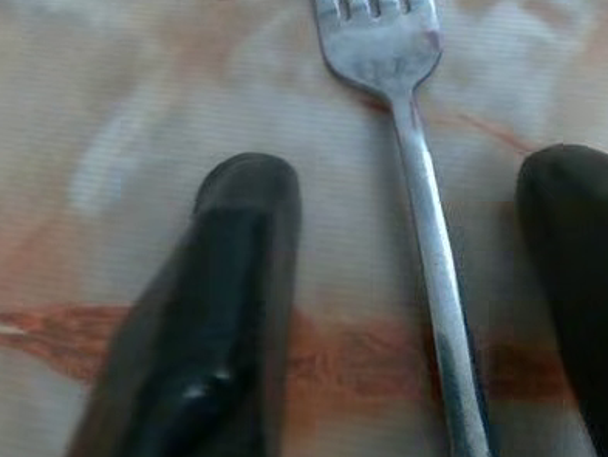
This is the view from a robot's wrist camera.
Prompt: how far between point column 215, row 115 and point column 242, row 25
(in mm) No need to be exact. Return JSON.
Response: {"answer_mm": 22}

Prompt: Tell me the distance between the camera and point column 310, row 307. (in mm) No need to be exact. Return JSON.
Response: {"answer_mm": 100}

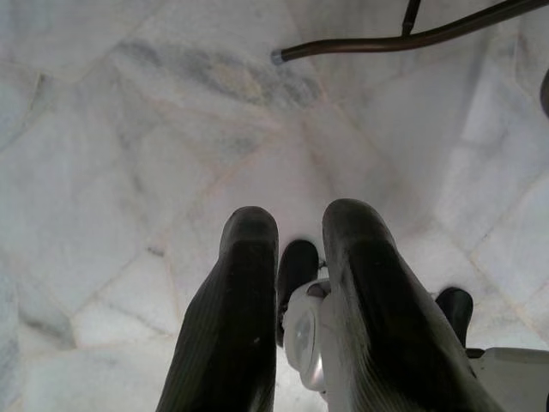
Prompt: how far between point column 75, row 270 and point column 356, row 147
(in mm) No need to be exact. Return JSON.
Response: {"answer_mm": 575}

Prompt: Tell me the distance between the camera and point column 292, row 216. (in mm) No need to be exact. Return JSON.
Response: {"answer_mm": 652}

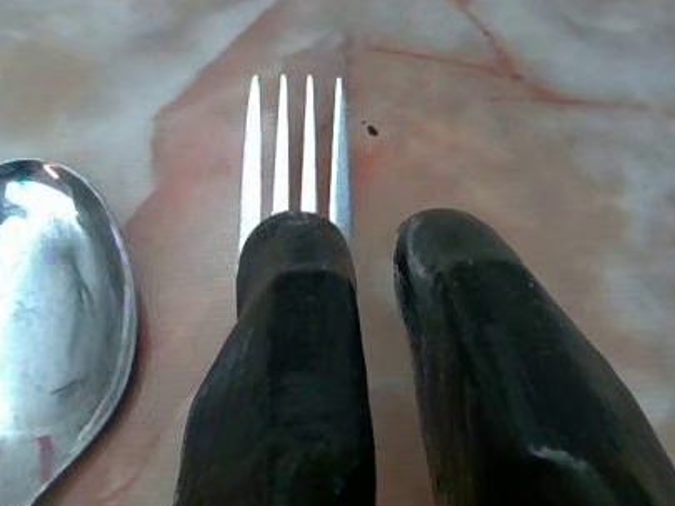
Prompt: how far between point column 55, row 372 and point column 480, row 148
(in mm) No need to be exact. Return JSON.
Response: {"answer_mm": 108}

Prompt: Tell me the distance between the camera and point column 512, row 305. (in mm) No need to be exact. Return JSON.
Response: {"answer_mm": 75}

